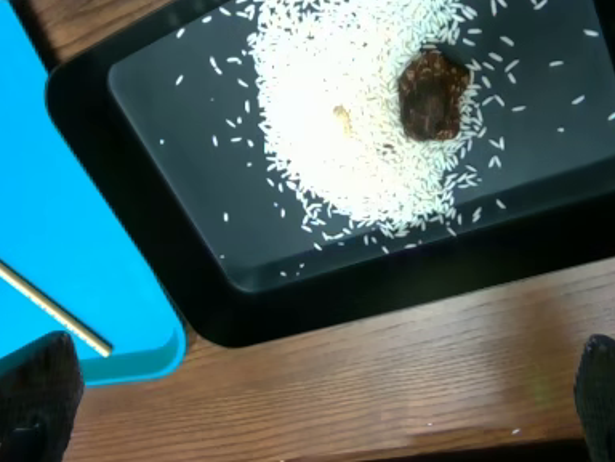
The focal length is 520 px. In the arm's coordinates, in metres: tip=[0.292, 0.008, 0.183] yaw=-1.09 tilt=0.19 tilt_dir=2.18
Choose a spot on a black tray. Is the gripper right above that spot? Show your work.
Black tray: at (594, 191)
Where the gripper would land: (396, 82)
Gap right in the picture: about 0.105 m
Gap up in the picture: about -0.052 m
Picture right, in the arm's axes = (cos(yaw), sin(yaw)) = (cos(-1.09), sin(-1.09)) = (0.462, -0.887)
Picture up, in the arm's axes = (-sin(yaw), cos(yaw)) = (0.887, 0.462)
Move = gap right * picture right + gap up * picture up = 0.105 * (0.462, -0.887) + (-0.052) * (0.887, 0.462) = (0.002, -0.117) m
New position = tip + move = (0.292, 0.008) + (0.002, -0.117) = (0.294, -0.109) m
Length of the move = sqrt(0.002^2 + (-0.117)^2) = 0.117 m
Lined up (within 0.02 m)? 0.117 >= 0.02, so no
